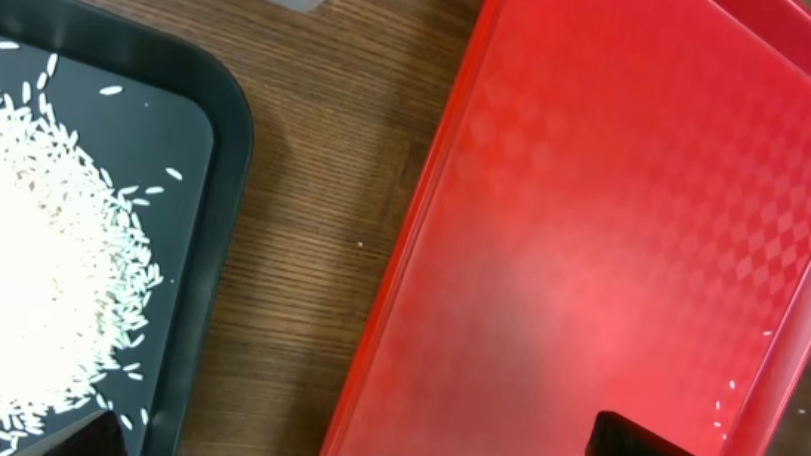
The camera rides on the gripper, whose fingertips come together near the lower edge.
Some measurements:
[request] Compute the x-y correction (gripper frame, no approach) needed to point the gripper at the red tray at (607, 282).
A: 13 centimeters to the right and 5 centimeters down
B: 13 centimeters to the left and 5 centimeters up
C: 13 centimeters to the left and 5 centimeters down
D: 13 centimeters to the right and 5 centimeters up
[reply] A: 13 centimeters to the right and 5 centimeters down
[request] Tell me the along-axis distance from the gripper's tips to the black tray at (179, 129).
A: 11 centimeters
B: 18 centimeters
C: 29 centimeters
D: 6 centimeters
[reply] A: 11 centimeters
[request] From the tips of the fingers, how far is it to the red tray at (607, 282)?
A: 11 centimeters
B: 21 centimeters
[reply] B: 21 centimeters
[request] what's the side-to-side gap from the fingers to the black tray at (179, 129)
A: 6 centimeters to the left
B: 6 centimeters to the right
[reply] A: 6 centimeters to the left
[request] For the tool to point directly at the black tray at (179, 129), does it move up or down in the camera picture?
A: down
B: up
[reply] B: up
